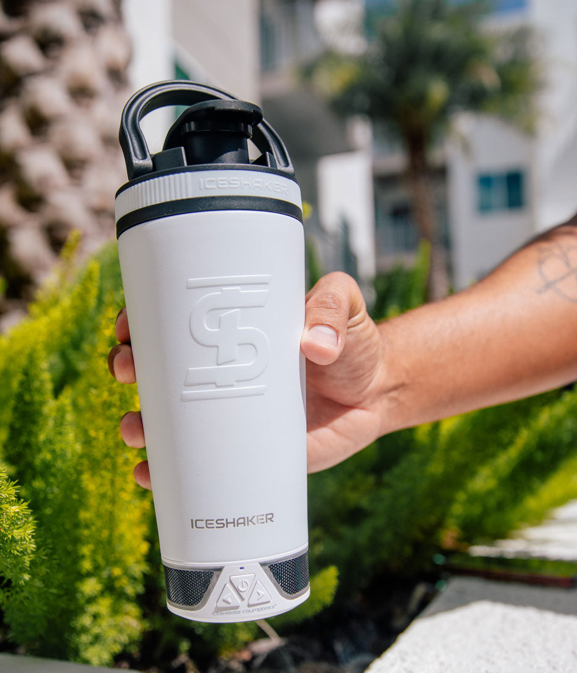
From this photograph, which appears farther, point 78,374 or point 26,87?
point 26,87

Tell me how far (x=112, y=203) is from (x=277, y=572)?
64.0 inches

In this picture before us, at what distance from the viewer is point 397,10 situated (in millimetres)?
12665

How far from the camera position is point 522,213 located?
18515 mm

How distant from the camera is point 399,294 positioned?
1.75m

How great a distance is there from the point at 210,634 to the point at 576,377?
2.35ft

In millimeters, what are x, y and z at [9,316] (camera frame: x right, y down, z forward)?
(-855, -61, 1945)

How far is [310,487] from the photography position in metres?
1.12

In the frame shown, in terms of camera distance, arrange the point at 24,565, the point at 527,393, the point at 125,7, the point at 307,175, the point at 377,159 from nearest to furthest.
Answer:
the point at 24,565
the point at 527,393
the point at 125,7
the point at 307,175
the point at 377,159

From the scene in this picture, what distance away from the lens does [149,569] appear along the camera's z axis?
0.92m

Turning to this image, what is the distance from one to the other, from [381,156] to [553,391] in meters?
21.0

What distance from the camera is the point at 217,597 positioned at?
606 millimetres

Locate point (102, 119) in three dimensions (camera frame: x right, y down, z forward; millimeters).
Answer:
(-592, -690, 2063)

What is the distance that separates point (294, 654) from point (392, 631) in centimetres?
24

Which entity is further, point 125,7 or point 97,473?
point 125,7

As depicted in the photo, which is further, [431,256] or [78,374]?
[431,256]

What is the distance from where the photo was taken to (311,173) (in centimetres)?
1276

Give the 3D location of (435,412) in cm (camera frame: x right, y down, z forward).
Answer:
(23, 12, 103)

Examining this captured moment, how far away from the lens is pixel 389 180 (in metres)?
21.9

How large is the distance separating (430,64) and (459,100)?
1170mm

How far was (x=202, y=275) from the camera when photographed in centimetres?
61

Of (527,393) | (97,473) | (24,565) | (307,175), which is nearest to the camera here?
(24,565)

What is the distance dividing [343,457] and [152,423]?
1.29ft
